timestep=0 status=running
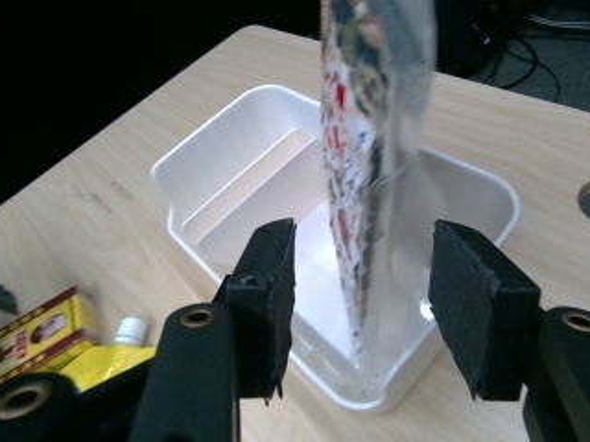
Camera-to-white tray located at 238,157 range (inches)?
13.7
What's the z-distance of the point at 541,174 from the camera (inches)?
12.2
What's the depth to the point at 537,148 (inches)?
12.8
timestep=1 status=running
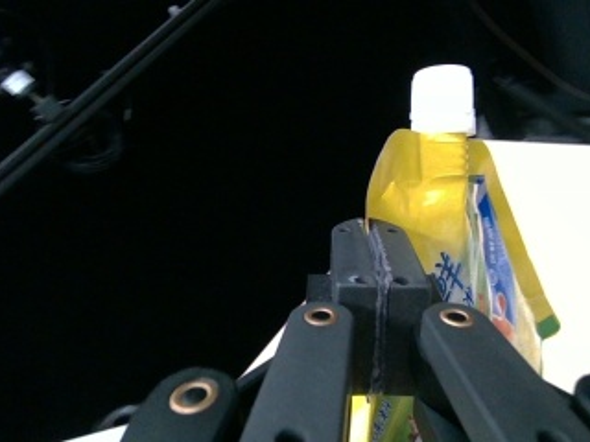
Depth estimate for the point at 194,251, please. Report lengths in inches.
41.3
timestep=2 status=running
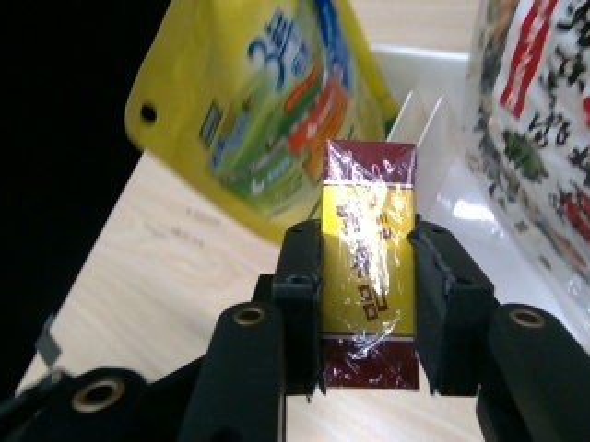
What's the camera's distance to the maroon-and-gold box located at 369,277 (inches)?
3.8
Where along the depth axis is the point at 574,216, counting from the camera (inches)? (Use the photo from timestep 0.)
11.0
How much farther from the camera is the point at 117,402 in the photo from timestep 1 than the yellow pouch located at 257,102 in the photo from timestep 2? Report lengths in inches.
33.7
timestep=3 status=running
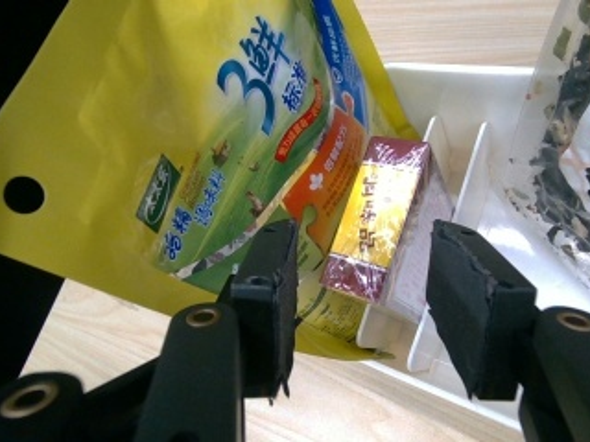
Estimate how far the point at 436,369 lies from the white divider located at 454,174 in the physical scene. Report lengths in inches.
4.4
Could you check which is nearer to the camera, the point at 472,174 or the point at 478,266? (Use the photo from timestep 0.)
point at 478,266
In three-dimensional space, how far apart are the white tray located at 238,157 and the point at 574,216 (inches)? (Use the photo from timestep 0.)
10.5
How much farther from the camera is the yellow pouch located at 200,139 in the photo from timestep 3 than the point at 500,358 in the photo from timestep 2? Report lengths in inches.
1.9
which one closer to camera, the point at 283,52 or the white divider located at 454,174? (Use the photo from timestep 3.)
point at 283,52
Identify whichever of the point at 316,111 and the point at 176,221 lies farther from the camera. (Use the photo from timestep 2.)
point at 176,221
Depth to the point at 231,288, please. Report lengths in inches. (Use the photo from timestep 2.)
14.4
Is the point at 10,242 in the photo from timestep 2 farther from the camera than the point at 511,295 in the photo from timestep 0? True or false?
true
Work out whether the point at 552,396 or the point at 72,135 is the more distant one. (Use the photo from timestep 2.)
point at 72,135
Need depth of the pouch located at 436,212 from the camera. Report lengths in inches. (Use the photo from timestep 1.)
4.9
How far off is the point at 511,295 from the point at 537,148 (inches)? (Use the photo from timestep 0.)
12.6
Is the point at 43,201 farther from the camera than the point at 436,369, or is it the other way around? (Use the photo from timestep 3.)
point at 436,369
